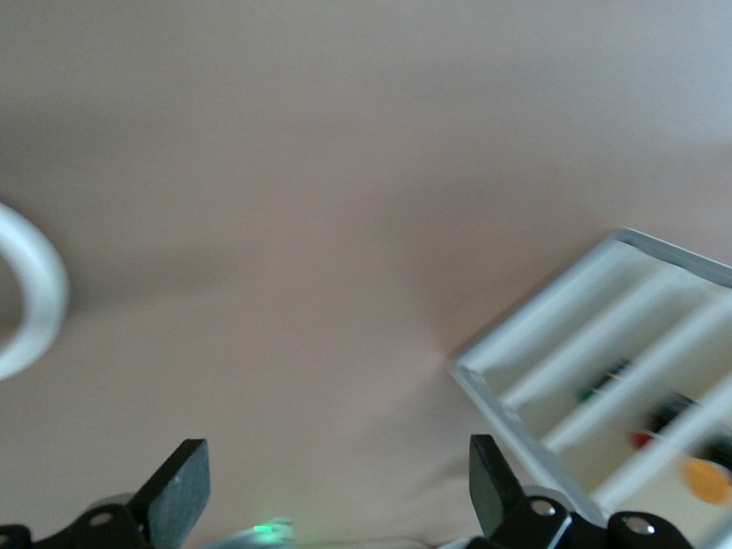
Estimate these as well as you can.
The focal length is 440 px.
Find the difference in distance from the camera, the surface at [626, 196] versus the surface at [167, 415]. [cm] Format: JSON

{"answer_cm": 9.7}

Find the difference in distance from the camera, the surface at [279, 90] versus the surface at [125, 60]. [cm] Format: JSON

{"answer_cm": 4.5}

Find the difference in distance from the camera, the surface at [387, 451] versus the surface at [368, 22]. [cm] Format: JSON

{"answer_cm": 25.6}

